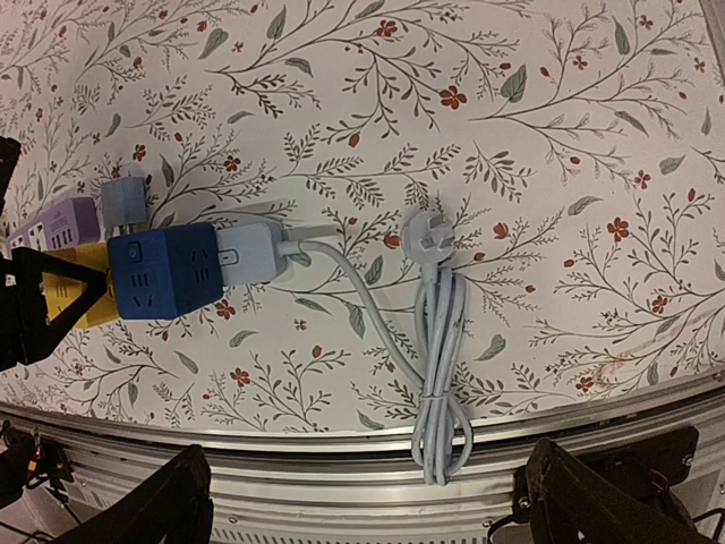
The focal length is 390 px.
If a detector's box for the purple power strip landed squarely on the plug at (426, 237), is the box displaced to the left or right of where it belongs?
A. left
B. right
-> B. right
Is the strip of image to the left of the yellow cube socket narrower than the strip to its right?
A. yes
B. no
-> A. yes
Starting at the yellow cube socket and applying the offset to the plug twice, on which side of the plug do you land, left or right?
A. left
B. right
-> B. right
If the robot was trying to centre the purple power strip, did its aim overshoot to the right?
A. no
B. yes
-> B. yes
